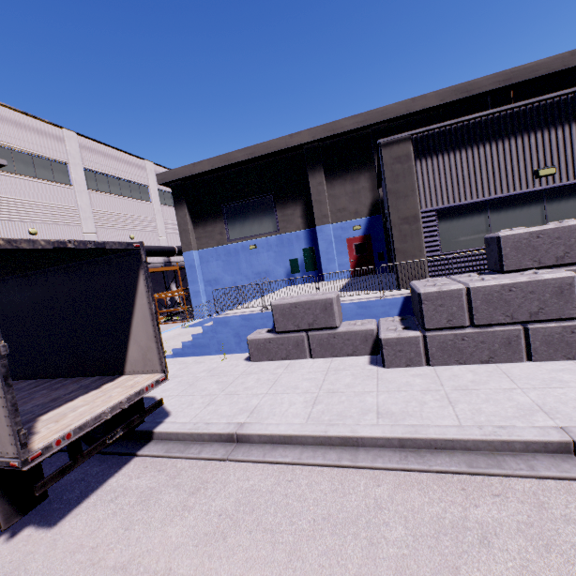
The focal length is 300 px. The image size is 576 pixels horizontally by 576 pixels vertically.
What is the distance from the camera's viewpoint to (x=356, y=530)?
352cm

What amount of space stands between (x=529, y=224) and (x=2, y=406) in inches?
508

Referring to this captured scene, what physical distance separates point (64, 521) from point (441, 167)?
1228 cm

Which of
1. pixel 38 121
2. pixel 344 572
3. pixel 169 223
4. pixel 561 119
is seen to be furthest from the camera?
pixel 169 223

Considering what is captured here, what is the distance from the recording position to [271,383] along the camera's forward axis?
7589 millimetres

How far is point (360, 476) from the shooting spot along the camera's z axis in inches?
171

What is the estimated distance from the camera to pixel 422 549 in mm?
3191

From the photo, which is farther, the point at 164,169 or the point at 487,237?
the point at 164,169

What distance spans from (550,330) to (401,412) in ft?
12.6

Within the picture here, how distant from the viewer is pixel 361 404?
5829 mm

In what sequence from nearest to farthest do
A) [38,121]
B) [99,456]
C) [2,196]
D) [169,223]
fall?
1. [99,456]
2. [2,196]
3. [38,121]
4. [169,223]

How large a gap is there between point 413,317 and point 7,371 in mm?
8760

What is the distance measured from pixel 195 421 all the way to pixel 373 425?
11.7ft

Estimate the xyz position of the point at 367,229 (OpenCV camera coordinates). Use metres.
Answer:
(4.82, -3.57, 18.28)

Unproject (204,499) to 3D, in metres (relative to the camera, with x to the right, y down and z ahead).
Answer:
(-1.22, 3.06, 4.36)

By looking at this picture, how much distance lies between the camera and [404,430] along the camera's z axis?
4788 mm

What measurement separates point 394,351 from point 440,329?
3.77 feet

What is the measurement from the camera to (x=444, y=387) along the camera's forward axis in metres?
5.99

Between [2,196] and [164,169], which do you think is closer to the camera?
[2,196]

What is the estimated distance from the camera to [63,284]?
6706 millimetres

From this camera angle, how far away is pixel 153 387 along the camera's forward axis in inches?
229

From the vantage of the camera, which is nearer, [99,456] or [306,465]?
[306,465]

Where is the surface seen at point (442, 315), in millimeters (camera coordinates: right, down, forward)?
(3519, 630, 6899)
